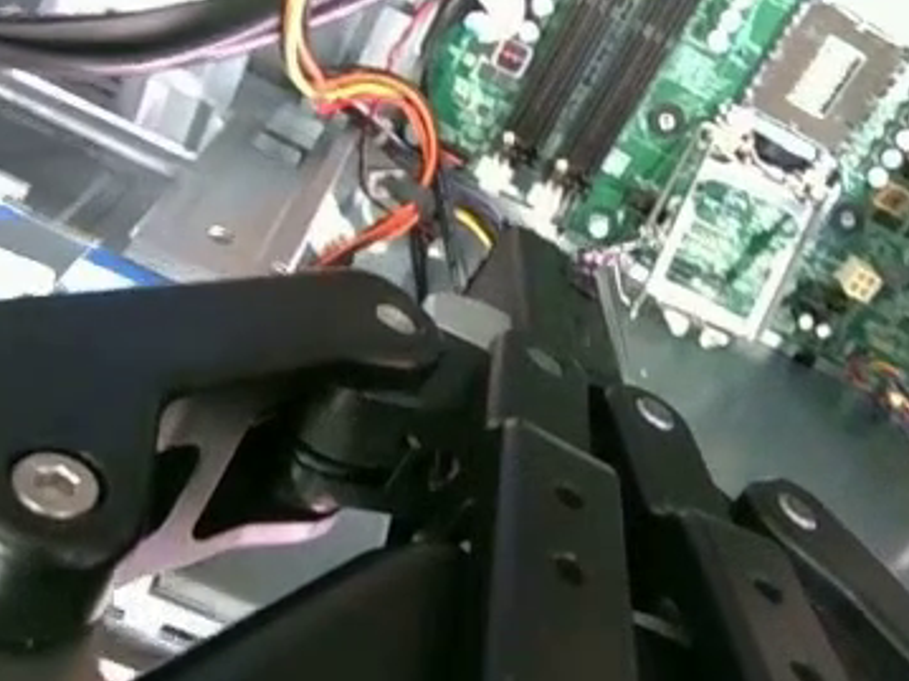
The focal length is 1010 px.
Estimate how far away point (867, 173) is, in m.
0.34
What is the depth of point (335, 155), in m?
0.30
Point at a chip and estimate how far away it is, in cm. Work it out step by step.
Position in the image: (826, 77)
Edge pixels: (778, 47), (874, 108)
Span in the image = √((874 − 778)² + (108 − 47)²) = 114 px
Physical span ≈ 3.9 cm
Distance = focal length × physical span / span in the image = 1010 × 3.9 / 114 = 34.6 cm
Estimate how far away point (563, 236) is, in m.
0.37
